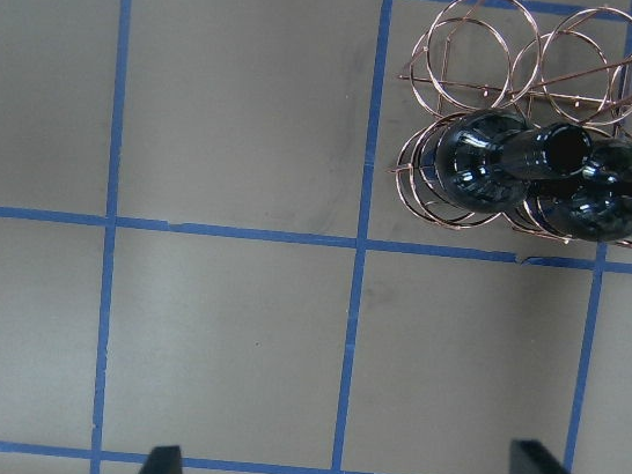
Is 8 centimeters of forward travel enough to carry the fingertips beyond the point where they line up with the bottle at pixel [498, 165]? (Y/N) N
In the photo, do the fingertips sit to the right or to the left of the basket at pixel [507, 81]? left
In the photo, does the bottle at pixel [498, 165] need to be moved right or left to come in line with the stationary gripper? left
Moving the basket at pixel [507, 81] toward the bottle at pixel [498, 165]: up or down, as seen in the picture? down
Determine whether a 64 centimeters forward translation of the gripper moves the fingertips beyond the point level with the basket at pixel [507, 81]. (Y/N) Y
